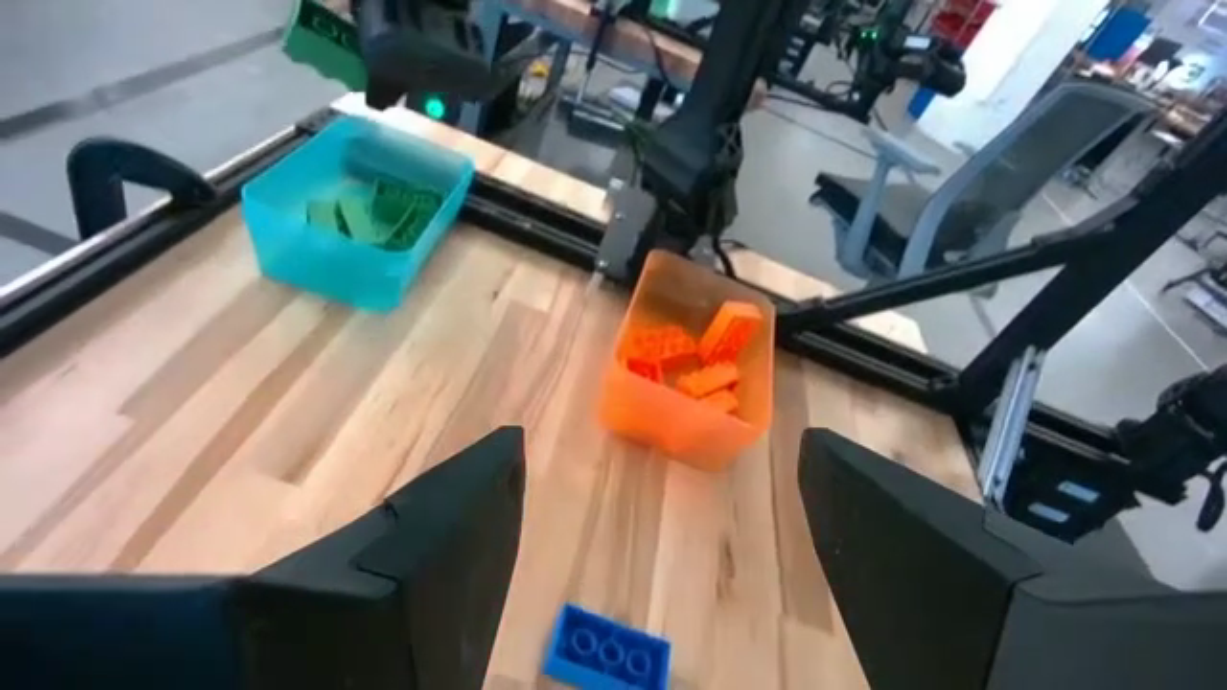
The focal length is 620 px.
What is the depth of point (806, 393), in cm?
61.2
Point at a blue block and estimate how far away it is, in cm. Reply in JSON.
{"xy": [602, 658], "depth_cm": 32.9}
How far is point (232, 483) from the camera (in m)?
0.350
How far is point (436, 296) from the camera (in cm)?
52.8
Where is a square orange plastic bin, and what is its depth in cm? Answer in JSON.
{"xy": [675, 422], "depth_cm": 45.7}
